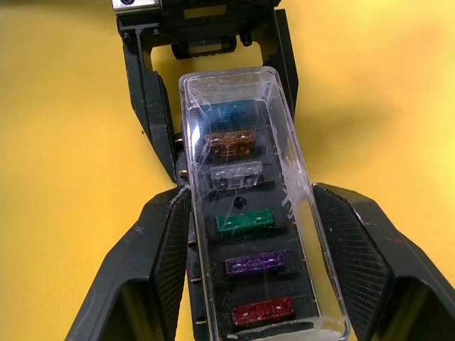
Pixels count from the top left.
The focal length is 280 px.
- Compute the norm of the vector from the purple fuse at <254, 264> to the green fuse at <258, 219>.
- 15 millimetres
- What's the physical length of the red fuse at <259, 312>?
- 19 millimetres
- Estimate the actual length of the purple fuse at <254, 264>.
- 19 millimetres
